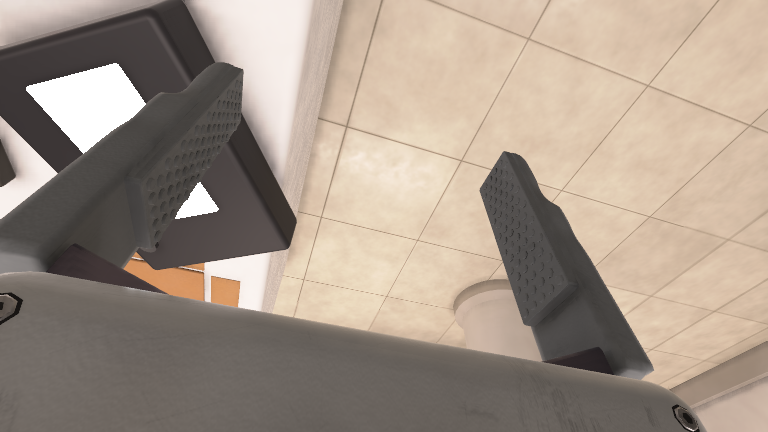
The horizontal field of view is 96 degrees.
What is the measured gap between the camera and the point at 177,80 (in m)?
0.46

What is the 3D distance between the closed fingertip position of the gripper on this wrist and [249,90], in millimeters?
496

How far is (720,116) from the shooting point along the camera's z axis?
148.4cm

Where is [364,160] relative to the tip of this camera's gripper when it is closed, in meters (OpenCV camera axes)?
(-0.087, -0.226, 1.490)

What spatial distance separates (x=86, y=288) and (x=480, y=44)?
1470 millimetres

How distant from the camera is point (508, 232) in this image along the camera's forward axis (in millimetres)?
127

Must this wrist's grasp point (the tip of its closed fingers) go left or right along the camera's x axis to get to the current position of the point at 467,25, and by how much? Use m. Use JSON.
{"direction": "right", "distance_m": 0.304}

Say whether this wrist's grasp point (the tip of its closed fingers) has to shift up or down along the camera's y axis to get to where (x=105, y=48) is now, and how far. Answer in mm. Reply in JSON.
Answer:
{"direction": "up", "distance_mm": 175}

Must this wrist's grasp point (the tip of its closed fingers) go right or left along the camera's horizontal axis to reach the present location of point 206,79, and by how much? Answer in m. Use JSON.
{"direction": "left", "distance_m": 0.053}

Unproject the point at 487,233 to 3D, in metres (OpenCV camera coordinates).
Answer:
(0.572, 0.097, 1.938)

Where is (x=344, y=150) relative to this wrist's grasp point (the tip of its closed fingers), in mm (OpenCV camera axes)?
(-177, -267, 1456)

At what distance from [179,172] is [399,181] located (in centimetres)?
163.4

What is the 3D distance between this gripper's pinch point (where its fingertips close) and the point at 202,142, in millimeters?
65

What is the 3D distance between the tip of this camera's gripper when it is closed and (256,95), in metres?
0.49

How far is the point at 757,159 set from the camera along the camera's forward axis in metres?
1.62

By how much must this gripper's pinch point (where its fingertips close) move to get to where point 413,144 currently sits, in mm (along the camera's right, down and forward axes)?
(136, -290, 1434)

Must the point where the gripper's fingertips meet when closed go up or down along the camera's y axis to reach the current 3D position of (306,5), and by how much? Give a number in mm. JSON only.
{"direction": "up", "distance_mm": 260}

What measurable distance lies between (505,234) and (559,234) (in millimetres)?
23

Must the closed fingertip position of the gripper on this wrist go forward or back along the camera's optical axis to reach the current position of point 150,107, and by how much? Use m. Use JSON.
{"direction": "back", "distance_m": 0.052}

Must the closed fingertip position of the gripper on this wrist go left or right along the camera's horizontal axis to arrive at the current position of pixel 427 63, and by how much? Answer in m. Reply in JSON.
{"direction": "right", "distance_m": 0.171}
